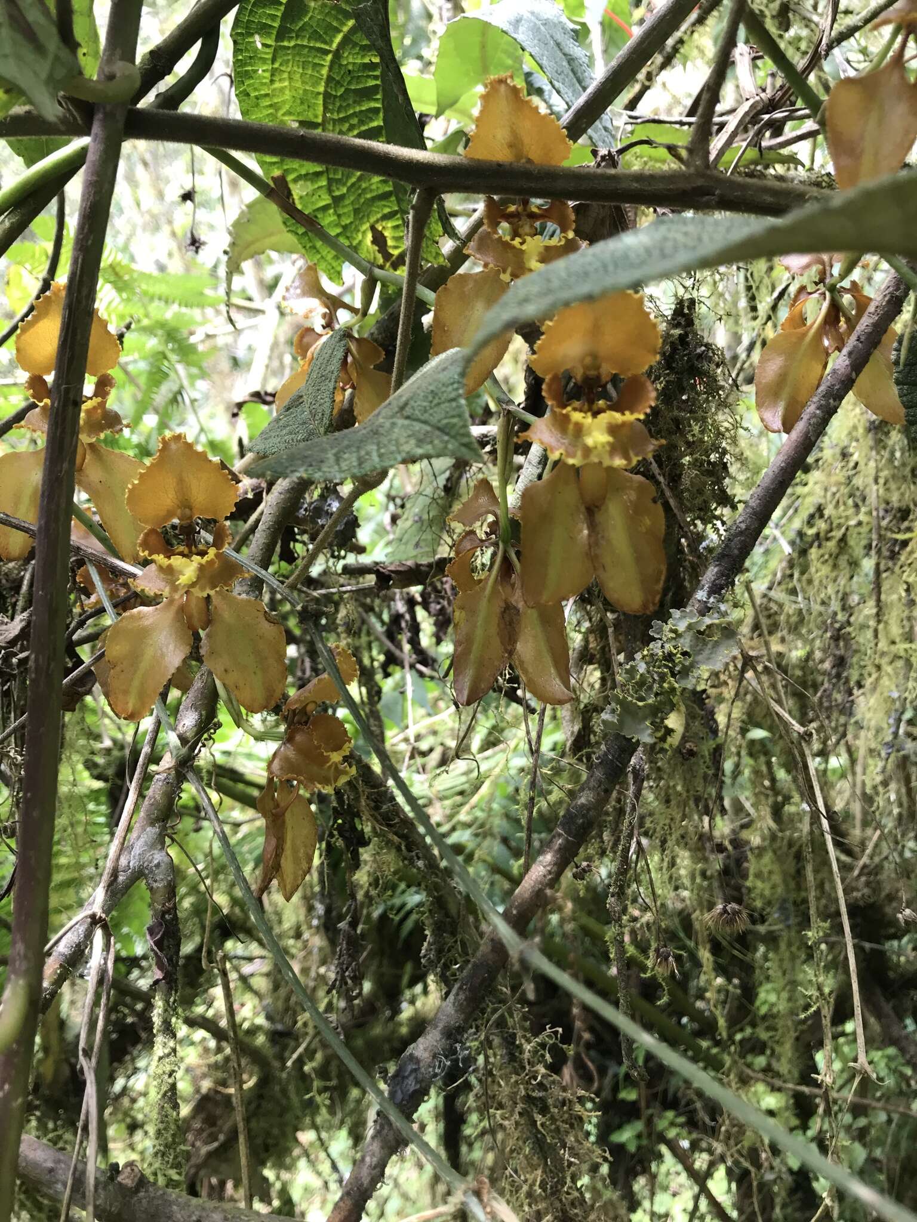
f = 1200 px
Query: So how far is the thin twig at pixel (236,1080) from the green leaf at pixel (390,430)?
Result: About 25.4 centimetres.
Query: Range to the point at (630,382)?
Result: It's 35.8 centimetres away.
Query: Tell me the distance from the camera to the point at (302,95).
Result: It's roughly 46.3 centimetres from the lens.
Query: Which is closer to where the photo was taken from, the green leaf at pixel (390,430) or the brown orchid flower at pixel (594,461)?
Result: the green leaf
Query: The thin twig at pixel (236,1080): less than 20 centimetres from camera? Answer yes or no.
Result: no
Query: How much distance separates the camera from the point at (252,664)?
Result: Roughly 41.8 centimetres from the viewpoint.
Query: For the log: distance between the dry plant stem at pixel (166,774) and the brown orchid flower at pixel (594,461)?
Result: Just about 19.9 centimetres.
